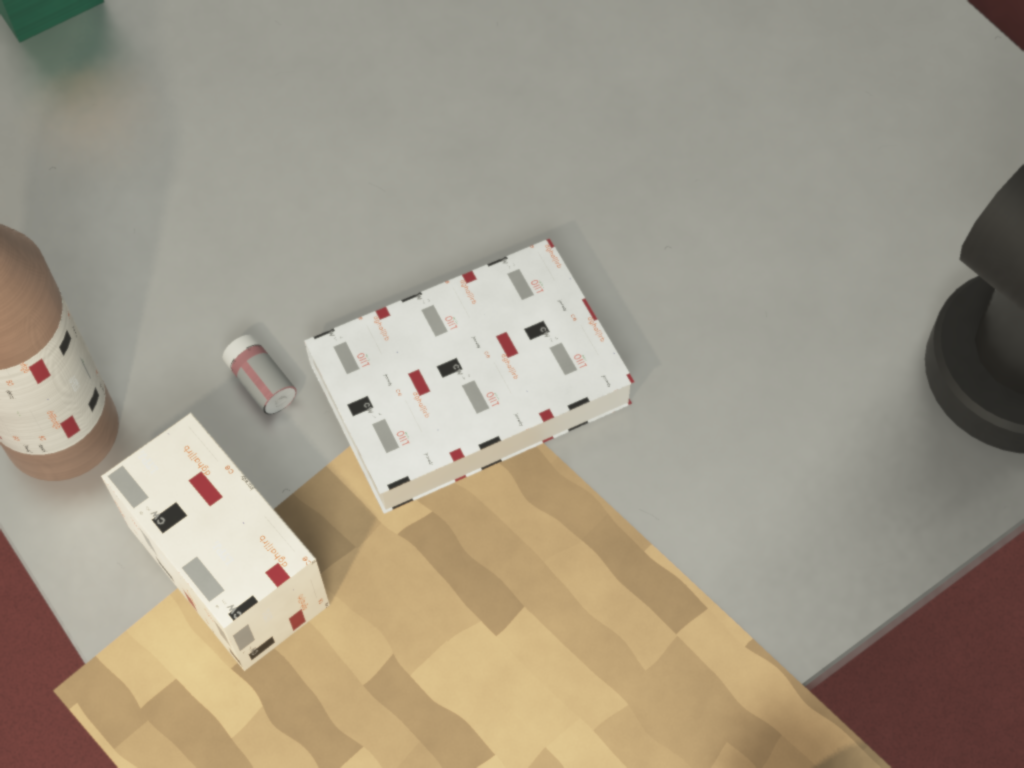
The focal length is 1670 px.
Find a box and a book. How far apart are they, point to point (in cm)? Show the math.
Box: at (218, 540), depth ≈ 97.8 cm
Book: at (468, 374), depth ≈ 108.2 cm
Gap across the image ≈ 17.4 cm
Depth gap = 108.2 - 97.8 = 10.4 cm
Distance = √(gap across the image² + depth gap²) = √(17.4² + 10.4²) = 20.3 cm
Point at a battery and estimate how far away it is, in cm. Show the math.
Pixel: (259, 374)
Edge pixels: (233, 341), (285, 407)
Span in the image = √((285 - 233)² + (407 - 341)²) = 84 px
Actual span ≈ 5.6 cm
Distance from the camera = focal length · actual span / span in the image = 1670 · 5.6 / 84 = 111.3 cm
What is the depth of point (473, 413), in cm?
106.8
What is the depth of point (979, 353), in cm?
107.9
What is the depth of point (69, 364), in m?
0.995
